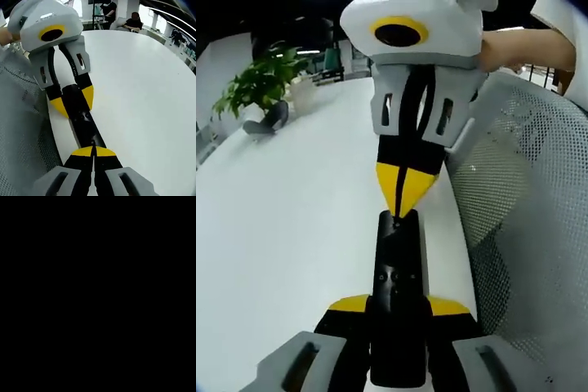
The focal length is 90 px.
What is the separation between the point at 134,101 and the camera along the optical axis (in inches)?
7.37

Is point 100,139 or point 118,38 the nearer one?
point 100,139

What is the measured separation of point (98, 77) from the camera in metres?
0.225

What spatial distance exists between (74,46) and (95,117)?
5.21 inches

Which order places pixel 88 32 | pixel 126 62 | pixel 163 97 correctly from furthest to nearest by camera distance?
pixel 88 32 > pixel 126 62 > pixel 163 97

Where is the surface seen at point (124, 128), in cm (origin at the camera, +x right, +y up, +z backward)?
(5.0, -5.8, -15.3)

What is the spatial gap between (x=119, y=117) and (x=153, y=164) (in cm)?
13.2

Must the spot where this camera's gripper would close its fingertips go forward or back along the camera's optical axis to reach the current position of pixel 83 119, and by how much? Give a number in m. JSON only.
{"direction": "forward", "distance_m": 0.023}

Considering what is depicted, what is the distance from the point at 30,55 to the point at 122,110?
0.645 feet

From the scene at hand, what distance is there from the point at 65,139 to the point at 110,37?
1.873 feet

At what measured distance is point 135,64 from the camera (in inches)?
10.82

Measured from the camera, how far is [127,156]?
4.81 inches

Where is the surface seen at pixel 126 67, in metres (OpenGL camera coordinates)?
(0.094, 0.102, -0.260)

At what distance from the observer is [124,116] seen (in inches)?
6.60

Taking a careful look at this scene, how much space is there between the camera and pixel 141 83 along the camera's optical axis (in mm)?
224

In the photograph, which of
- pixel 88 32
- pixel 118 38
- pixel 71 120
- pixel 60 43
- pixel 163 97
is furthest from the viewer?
pixel 88 32

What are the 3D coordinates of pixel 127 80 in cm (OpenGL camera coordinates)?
(8.1, 4.8, -22.4)

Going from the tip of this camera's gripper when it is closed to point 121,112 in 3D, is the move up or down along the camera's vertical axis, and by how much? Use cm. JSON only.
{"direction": "up", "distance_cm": 3.5}

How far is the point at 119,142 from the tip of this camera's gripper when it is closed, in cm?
4.3

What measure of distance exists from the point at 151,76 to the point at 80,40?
0.812 feet

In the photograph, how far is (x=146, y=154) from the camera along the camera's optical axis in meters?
0.122

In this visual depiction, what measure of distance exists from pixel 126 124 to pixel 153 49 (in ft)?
1.797

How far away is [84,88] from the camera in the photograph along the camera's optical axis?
14.3 centimetres

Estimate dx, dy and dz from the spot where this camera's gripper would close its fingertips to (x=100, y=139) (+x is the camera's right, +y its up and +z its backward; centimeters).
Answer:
(0.1, -0.4, -0.8)

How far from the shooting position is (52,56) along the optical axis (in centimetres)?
11.5

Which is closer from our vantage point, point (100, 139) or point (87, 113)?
point (100, 139)

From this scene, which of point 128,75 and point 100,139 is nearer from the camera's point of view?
point 100,139
